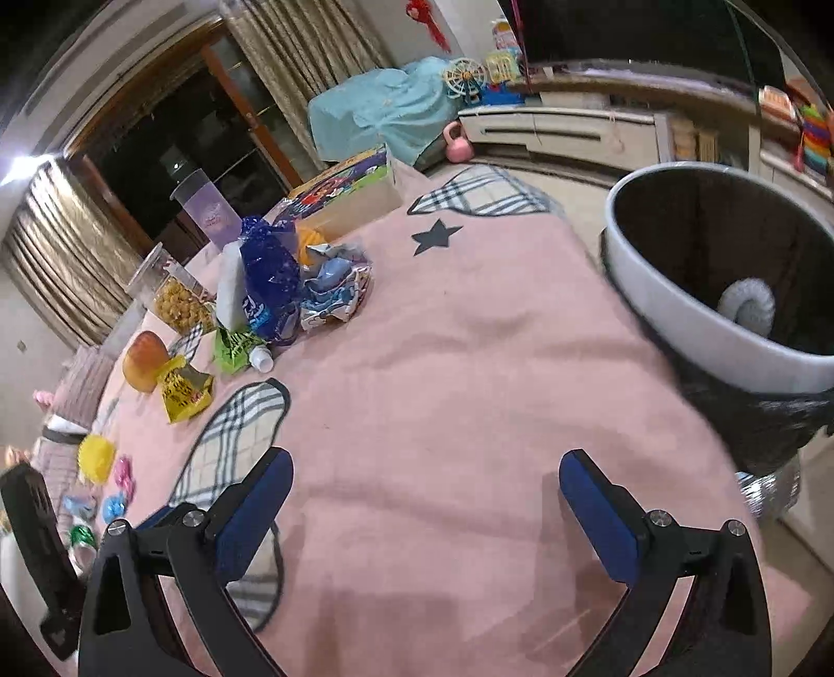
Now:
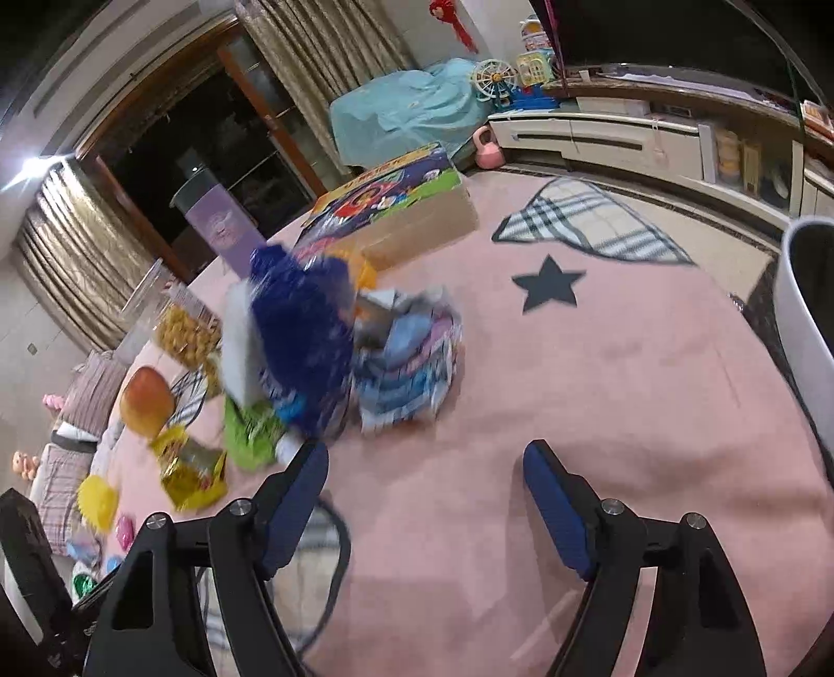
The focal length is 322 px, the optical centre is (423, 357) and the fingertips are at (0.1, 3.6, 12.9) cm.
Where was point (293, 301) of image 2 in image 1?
[263, 246]
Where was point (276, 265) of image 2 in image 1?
[255, 225]
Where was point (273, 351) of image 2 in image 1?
[251, 276]
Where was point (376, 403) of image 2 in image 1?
[311, 310]
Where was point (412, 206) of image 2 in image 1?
[352, 194]
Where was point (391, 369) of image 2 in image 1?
[322, 291]
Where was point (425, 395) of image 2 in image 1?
[339, 301]
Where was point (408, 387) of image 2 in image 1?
[331, 299]
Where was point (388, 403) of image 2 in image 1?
[318, 309]
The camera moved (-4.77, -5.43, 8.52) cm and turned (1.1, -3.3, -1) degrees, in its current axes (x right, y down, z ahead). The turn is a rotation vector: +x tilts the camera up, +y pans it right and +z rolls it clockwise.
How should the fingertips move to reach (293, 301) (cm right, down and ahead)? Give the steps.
In image 1: (263, 246)
Lens distortion: too large to triangulate
Depth by eye: about 11.4 cm
Right of the camera: about -5.0 cm
Down from the camera: about -2.2 cm
Offset = (right, down, depth) - fingertips = (-5.0, -2.2, 11.4) - (0.1, 3.6, 12.9) = (-5.1, -5.8, -1.5) cm
Between the fingers? no
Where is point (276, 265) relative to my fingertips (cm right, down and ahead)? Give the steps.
In image 1: (255, 225)
Lens distortion: too large to triangulate
Depth by eye: about 11.2 cm
Right of the camera: about -5.8 cm
Down from the camera: about -3.6 cm
Offset = (right, down, depth) - fingertips = (-5.8, -3.6, 11.2) - (0.1, 3.6, 12.9) = (-5.9, -7.2, -1.7) cm
Between the fingers? no
